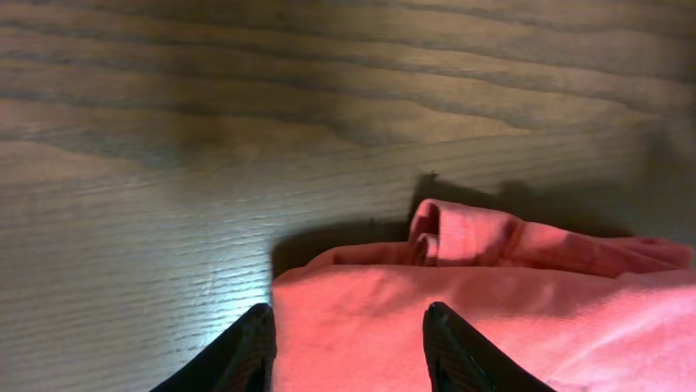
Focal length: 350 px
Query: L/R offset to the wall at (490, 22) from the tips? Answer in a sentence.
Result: The camera can't see the wall from here.
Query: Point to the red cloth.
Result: (489, 316)
